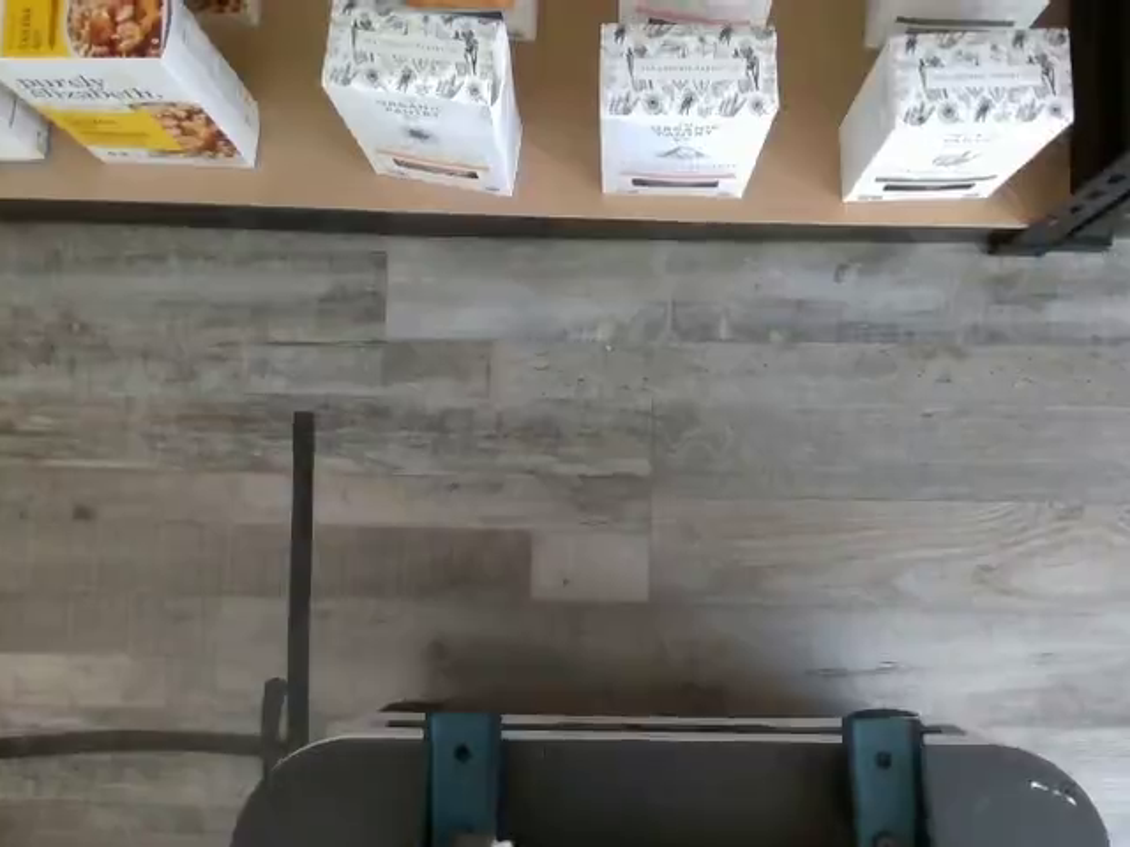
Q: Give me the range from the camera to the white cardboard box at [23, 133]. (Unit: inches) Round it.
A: That's 35 inches.
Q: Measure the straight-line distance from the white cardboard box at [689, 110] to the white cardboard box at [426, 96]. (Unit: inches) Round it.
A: About 7 inches, straight-line.
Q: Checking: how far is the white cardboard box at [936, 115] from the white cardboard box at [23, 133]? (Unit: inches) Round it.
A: approx 28 inches
